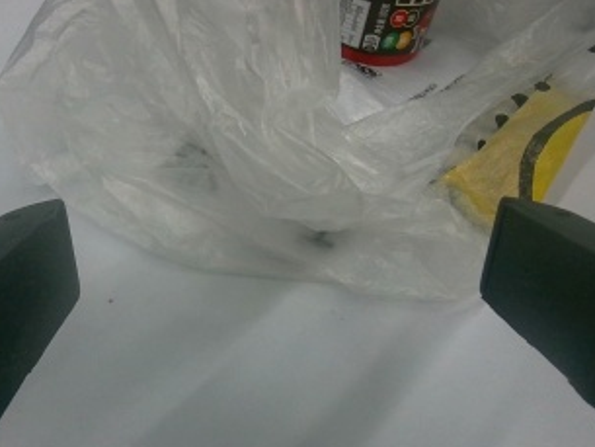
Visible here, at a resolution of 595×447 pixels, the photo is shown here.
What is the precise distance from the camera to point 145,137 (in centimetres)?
18.0

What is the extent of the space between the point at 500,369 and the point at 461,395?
0.062 feet

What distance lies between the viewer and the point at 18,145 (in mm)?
160

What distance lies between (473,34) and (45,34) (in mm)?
273

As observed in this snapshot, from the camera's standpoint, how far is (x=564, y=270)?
69 millimetres

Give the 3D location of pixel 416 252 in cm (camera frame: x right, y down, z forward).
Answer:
(4.4, 1.1, 16.6)

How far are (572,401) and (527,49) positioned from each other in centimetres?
14.6

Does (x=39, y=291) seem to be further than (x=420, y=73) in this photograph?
No

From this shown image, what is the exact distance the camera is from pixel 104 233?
15.9 centimetres

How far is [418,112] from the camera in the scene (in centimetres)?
14.8

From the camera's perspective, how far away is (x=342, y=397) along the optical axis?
0.133 metres

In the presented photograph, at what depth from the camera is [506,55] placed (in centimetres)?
19.5

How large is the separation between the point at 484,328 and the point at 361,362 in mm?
49

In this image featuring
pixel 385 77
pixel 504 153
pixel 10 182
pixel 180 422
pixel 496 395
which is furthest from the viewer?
pixel 385 77

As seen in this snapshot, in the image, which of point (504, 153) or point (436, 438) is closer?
point (436, 438)

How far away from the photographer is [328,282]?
162 millimetres

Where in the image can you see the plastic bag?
(229, 139)

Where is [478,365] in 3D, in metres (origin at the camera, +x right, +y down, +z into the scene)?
(0.060, 0.048, 0.148)
